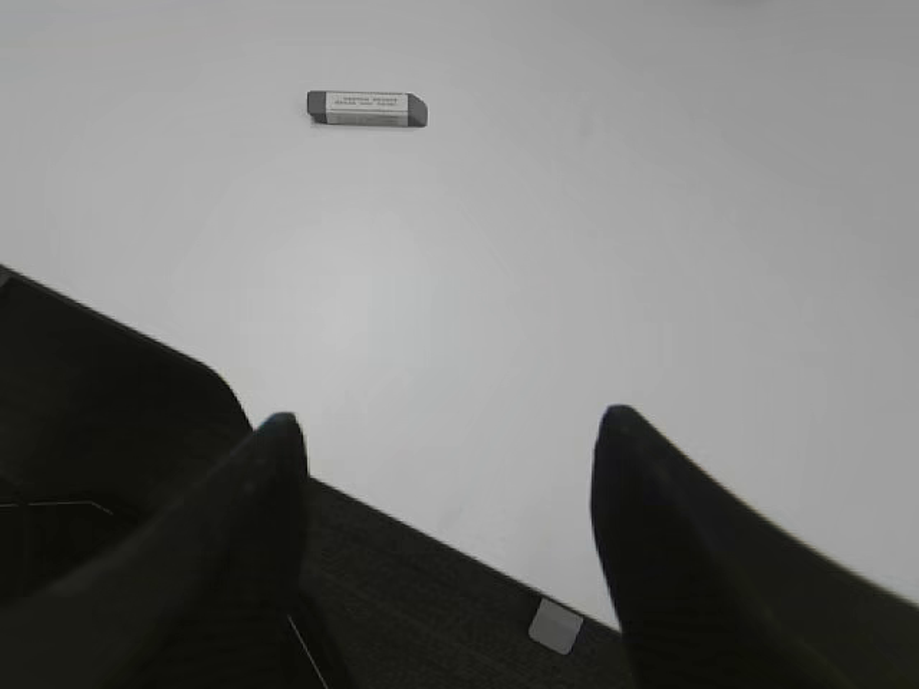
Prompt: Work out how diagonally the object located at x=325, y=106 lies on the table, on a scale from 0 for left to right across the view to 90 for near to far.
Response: 0 degrees.

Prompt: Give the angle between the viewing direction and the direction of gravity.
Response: 21 degrees.

